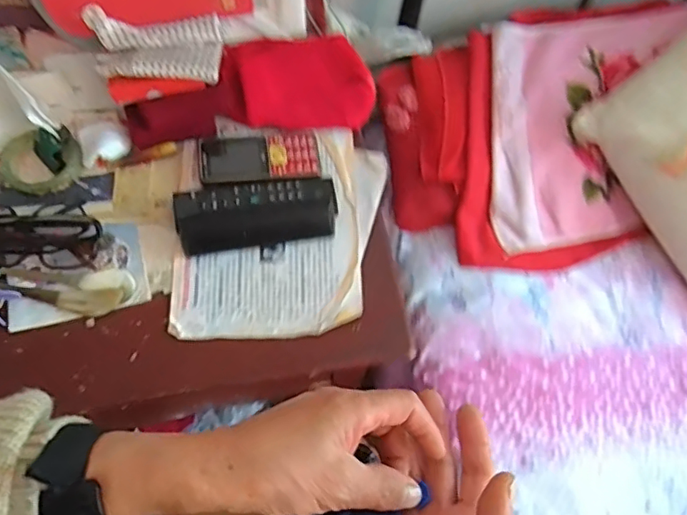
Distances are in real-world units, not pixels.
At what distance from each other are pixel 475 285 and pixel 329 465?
0.534 meters

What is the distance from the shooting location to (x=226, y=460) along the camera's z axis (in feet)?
0.930

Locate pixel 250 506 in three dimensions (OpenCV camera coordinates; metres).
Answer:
(-0.046, 0.125, 0.280)

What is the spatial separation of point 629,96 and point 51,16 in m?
0.698

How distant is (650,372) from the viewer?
0.780m

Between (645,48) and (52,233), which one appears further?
(645,48)

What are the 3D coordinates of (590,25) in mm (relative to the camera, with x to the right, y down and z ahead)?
(361, -340, 822)

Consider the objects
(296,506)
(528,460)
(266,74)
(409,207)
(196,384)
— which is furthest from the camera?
(409,207)

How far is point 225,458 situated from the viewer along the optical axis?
284 millimetres

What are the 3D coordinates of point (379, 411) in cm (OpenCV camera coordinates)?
(2.0, 8.7, 31.6)

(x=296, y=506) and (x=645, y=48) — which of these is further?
(x=645, y=48)

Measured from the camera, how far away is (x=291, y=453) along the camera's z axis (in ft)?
0.940

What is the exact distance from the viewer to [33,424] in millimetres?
286

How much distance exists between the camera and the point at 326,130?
610 mm

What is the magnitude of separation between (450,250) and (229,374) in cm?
41.3

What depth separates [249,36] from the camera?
0.605 meters

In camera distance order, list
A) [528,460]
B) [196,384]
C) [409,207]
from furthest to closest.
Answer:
[409,207] > [528,460] > [196,384]

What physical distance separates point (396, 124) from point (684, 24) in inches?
17.44

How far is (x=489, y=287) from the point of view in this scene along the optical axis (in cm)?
78.5

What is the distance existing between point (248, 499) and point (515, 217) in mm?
622

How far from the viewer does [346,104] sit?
0.611 meters

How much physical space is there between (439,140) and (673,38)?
36.6 cm
